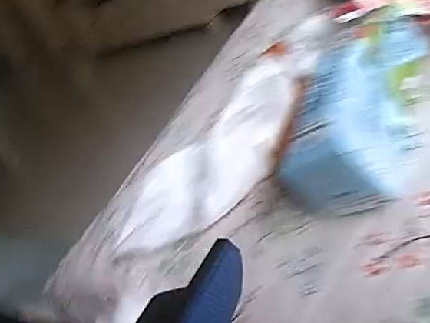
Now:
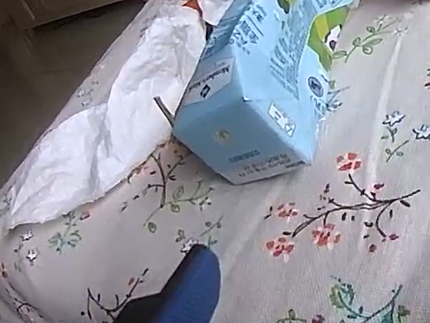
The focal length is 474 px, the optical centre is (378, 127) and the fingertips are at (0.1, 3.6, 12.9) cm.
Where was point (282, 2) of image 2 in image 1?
[369, 61]
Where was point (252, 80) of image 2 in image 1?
[349, 133]
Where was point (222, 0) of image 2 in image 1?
[306, 52]
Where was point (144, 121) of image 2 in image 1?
[242, 160]
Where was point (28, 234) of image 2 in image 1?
[136, 261]
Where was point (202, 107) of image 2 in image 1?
[306, 156]
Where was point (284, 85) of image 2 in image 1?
[372, 134]
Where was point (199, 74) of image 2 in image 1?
[299, 126]
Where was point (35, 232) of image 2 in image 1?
[143, 259]
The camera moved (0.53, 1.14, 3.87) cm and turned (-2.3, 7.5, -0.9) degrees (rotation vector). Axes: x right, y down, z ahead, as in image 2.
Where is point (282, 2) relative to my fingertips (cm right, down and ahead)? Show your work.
In image 1: (369, 61)
Lens distortion: too large to triangulate
Depth by eye ≈ 21.1 cm
Right of the camera ≈ -4.5 cm
Down from the camera ≈ -5.8 cm
From the fingertips = (right, down, depth) - fingertips = (-4.5, -5.8, 21.1) - (0.1, 3.6, 12.9) = (-4.6, -9.4, 8.2) cm
Between the fingers? no
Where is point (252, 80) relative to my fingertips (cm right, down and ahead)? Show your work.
In image 1: (349, 133)
Lens distortion: small
Corrected for the turn = (349, 133) rotated by (2.3, -7.5, 0.9) degrees = (286, 113)
Shift in x = 286 - 252 = 34 px
Pixels from centre = 286 - 378 = -92 px
Depth = (focal length * move right - pixels from centre * move ahead) / shift = (474 * 0.53 - (-92) * 3.87) / 34 = (251.22 - (-356.04)) / 34 = 607.26 / 34 = 17.9 cm
Right of the camera = (x - centre x) * depth / focal length = (252 - 378) * 17.9 / 474 = -4.8 cm
Down from the camera = (y - centre y) * depth / focal length = (80 - 127) * 17.9 / 474 = -1.8 cm
From the fingertips = (right, down, depth) - fingertips = (-4.8, -1.8, 17.9) - (0.1, 3.6, 12.9) = (-4.9, -5.4, 5.0) cm
Between the fingers? no
